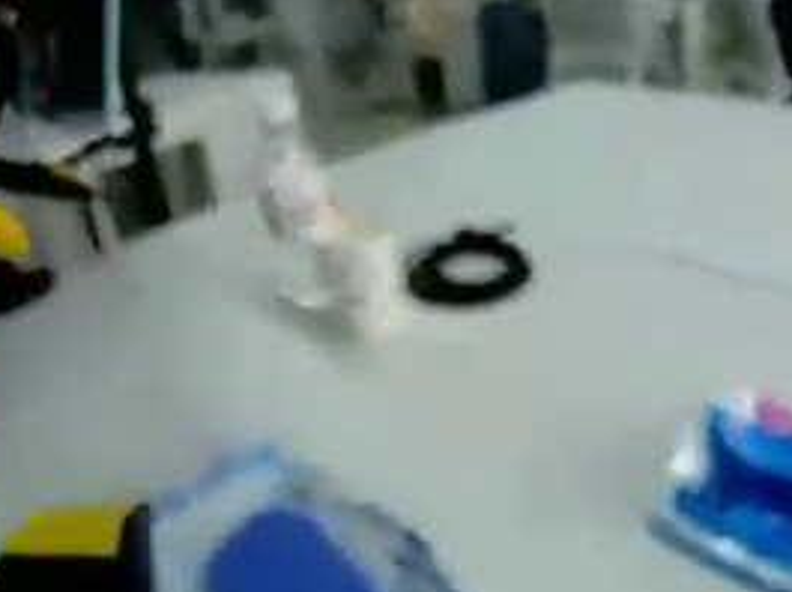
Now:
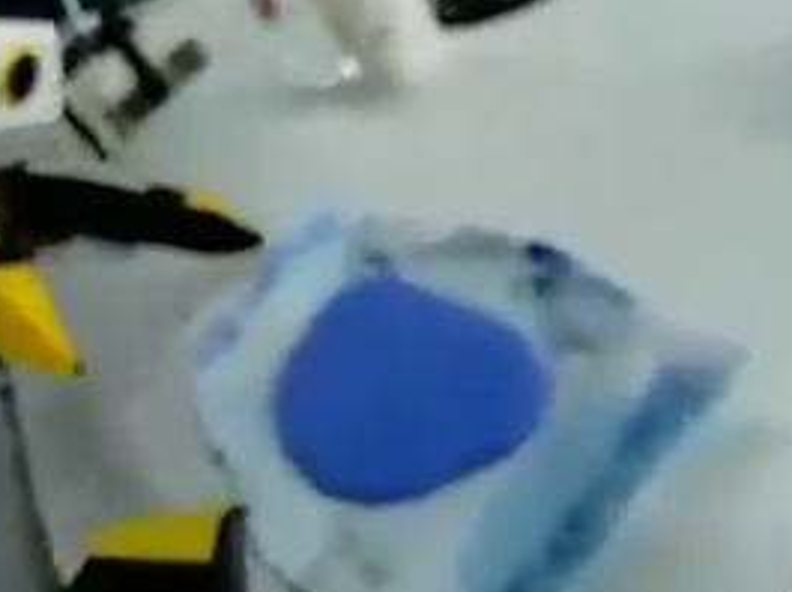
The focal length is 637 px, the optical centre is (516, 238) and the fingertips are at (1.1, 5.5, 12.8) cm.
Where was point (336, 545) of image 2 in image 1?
out of view
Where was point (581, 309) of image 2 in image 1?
[423, 590]
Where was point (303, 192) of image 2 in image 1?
[262, 414]
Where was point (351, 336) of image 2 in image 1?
[269, 545]
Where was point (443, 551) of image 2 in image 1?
out of view
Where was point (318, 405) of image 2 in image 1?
[235, 583]
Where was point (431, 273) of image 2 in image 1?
[336, 521]
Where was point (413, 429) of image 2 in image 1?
out of view
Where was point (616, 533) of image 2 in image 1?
out of view
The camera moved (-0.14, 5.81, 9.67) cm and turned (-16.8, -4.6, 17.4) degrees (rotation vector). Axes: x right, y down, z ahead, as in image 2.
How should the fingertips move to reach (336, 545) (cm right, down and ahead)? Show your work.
Match in image 1: out of view, so can't triangulate
Depth ~ 14.9 cm
Right of the camera ~ -4.8 cm
Down from the camera ~ 8.1 cm
Offset = (right, down, depth) - fingertips = (-4.8, 8.1, 14.9) - (1.1, 5.5, 12.8) = (-5.9, 2.6, 2.1) cm
Between the fingers? no
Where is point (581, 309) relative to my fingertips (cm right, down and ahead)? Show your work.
Match in image 1: (423, 590)
Lens distortion: too large to triangulate
Depth ~ 18.3 cm
Right of the camera = (x - centre x) * depth / focal length = (581 - 516) * 18.3 / 637 = 1.9 cm
Down from the camera = (y - centre y) * depth / focal length = (309 - 238) * 18.3 / 637 = 2.0 cm
Offset = (right, down, depth) - fingertips = (1.9, 2.0, 18.3) - (1.1, 5.5, 12.8) = (0.8, -3.5, 5.5) cm
Between the fingers? no
